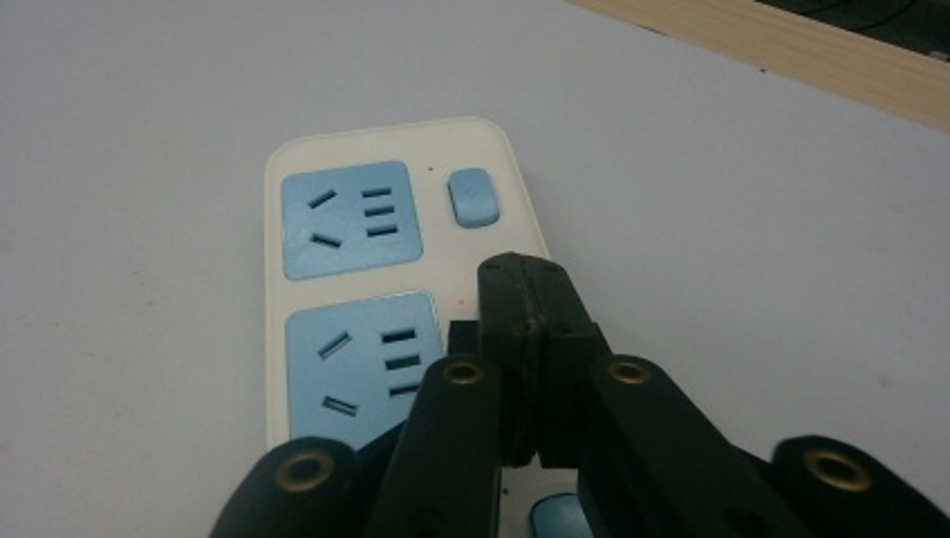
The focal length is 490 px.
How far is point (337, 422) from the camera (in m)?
0.10
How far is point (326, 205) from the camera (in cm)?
13.0
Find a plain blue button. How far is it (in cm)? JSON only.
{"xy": [471, 196], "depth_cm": 13.1}
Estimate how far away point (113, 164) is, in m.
0.17
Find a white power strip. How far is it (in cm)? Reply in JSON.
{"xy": [386, 292], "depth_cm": 11.7}
